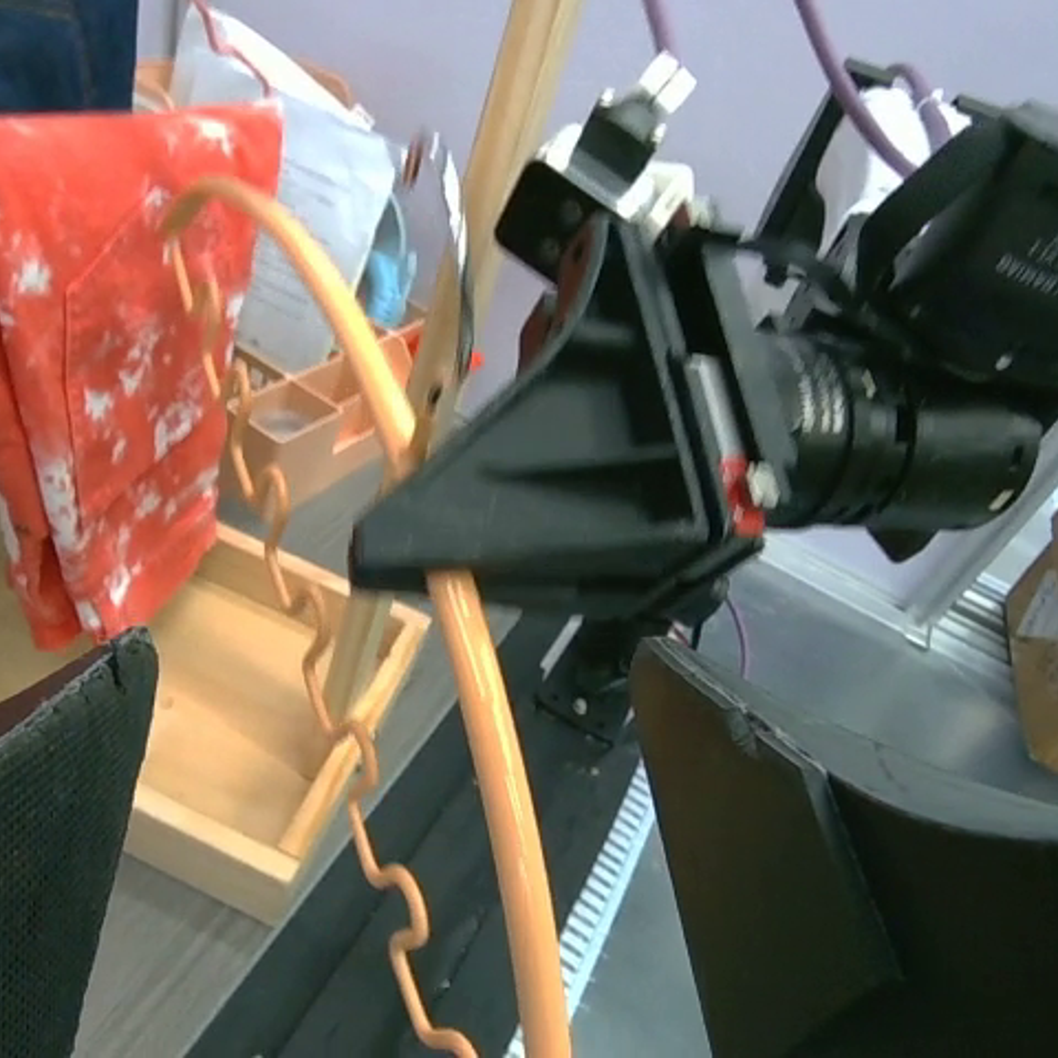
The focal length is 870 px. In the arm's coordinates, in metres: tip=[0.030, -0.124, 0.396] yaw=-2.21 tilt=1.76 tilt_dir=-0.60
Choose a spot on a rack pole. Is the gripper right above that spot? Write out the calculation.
Rack pole: pixel (538, 34)
Spot straight below the gripper: below the image
Gap right in the image ≈ 0.033 m
Gap up in the image ≈ 0.230 m
Image right, in the arm's axes = (cos(yaw), sin(yaw)) = (cos(-2.21), sin(-2.21)) = (-0.597, -0.803)
Image up, in the arm's axes = (-sin(yaw), cos(yaw)) = (0.803, -0.597)
Move = gap right · image right + gap up · image up = 0.033 · (-0.597, -0.803) + 0.230 · (0.803, -0.597) = (0.165, -0.164) m
Goal = tip + move = (0.030, -0.124) + (0.165, -0.164) = (0.195, -0.288) m
Length of the move = √(0.165² + (-0.164)²) = 0.233 m
Lined up (within 0.02 m)? 0.233 ≥ 0.02, so no
